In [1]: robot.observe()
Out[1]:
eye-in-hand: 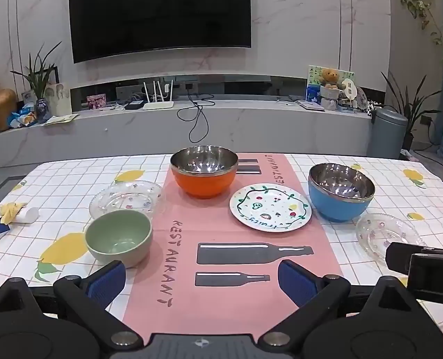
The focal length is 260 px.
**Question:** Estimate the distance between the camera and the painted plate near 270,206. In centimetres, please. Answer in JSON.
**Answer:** {"value_cm": 44.3}

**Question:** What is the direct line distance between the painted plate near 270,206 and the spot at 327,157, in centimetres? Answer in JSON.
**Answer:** {"value_cm": 31.3}

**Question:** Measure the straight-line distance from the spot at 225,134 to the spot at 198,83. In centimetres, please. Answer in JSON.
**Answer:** {"value_cm": 42.0}

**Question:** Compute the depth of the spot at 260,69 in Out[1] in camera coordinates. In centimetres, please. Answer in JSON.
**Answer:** {"value_cm": 162.3}

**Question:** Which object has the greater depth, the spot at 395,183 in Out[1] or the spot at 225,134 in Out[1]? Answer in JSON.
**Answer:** {"value": "spot at 225,134 in Out[1]"}

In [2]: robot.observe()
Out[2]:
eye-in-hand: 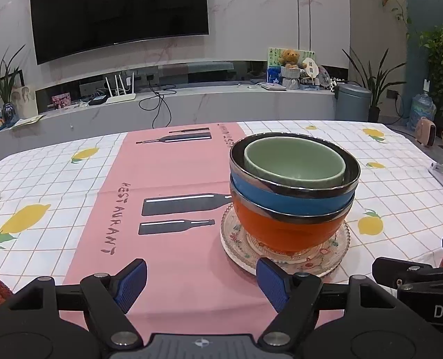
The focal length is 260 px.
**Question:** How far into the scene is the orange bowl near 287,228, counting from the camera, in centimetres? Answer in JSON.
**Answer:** {"value_cm": 19.7}

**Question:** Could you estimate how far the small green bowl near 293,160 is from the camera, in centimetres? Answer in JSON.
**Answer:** {"value_cm": 24.7}

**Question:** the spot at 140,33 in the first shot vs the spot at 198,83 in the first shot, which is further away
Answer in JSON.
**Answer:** {"value": "spot at 198,83 in the first shot"}

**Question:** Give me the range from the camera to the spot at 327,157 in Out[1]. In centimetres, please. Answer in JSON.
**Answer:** {"value_cm": 65.7}

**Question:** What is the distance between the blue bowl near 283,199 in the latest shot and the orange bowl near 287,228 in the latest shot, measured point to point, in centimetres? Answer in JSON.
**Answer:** {"value_cm": 2.6}

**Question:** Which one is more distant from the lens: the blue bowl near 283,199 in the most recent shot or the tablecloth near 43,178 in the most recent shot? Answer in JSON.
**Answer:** {"value": "tablecloth"}

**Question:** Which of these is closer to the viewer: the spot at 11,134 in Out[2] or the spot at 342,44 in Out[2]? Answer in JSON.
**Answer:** {"value": "spot at 11,134 in Out[2]"}

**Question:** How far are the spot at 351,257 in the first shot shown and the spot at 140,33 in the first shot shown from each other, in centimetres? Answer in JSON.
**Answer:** {"value_cm": 160.9}

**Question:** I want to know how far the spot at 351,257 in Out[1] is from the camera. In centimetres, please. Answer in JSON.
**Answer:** {"value_cm": 34.0}

